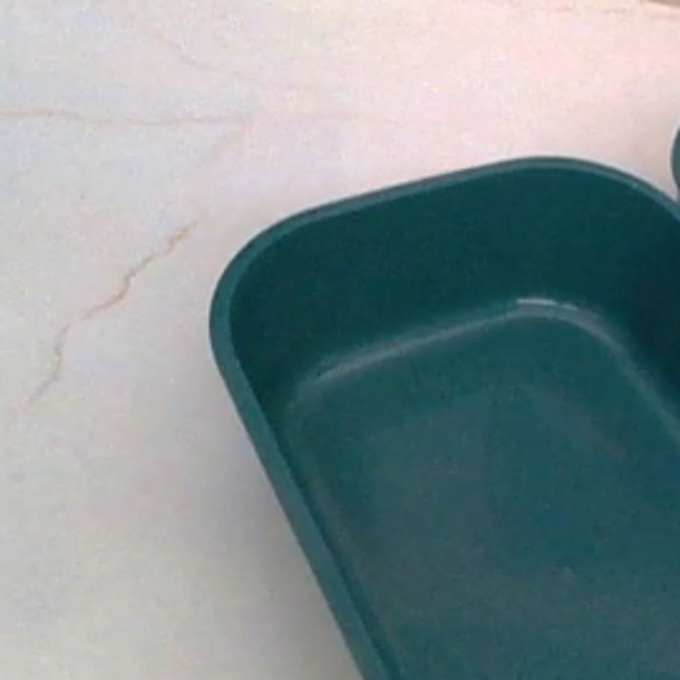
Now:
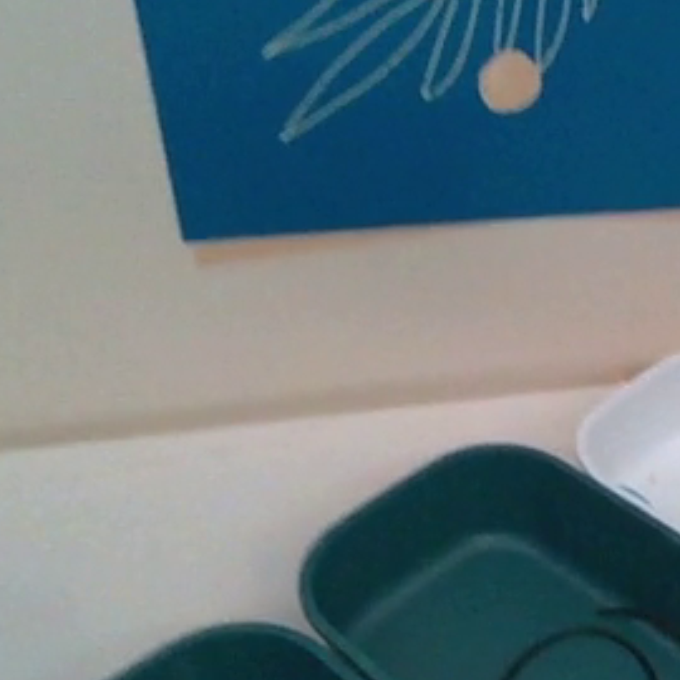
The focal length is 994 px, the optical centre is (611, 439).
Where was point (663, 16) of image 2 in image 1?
out of view
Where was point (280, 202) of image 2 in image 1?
out of view
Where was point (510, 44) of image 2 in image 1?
out of view
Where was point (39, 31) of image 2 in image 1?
out of view
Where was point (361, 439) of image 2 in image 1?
out of view
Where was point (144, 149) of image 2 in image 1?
out of view
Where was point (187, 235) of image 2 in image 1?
out of view
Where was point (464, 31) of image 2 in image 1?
out of view
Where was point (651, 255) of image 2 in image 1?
out of view
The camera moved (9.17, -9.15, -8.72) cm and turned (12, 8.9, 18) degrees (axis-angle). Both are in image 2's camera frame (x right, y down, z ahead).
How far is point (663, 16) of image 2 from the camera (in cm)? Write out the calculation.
In image 1: out of view, so can't triangulate
Depth ≈ 56.4 cm
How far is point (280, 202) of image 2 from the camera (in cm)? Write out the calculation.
In image 1: out of view, so can't triangulate
Depth ≈ 56.6 cm
